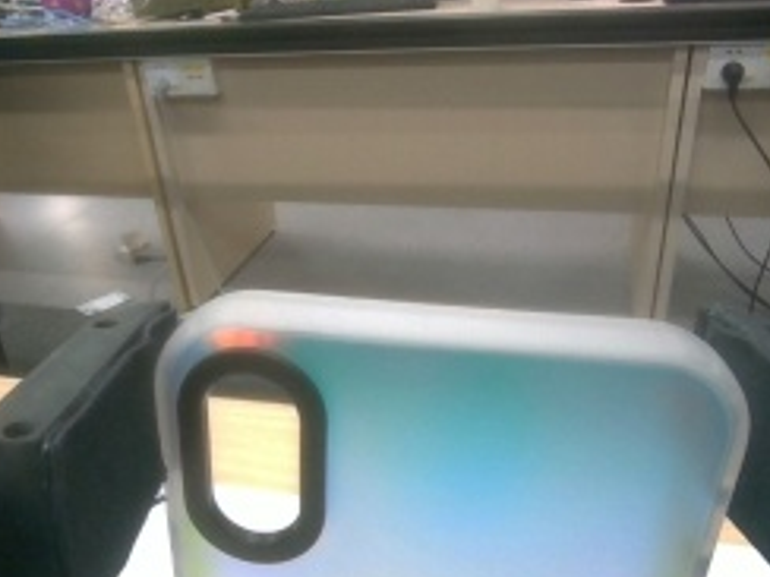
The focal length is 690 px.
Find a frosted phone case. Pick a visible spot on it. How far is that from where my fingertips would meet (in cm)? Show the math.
Where the fingertips would meet: at (421, 334), depth ≈ 11.2 cm
Frosted phone case: at (525, 439), depth ≈ 7.8 cm
Forward = object depth − fingertip depth = 7.8 − 11.2 = -3.4 cm
Right of the fingertips ≈ 0.9 cm
Down from the fingertips ≈ 1.0 cm
Total distance = √(forward² + right² + down²) = √((-3.4)² + 0.9² + 1.0²) = 3.7 cm
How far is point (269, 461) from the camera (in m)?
0.416
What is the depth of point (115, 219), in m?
2.546
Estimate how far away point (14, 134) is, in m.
1.748
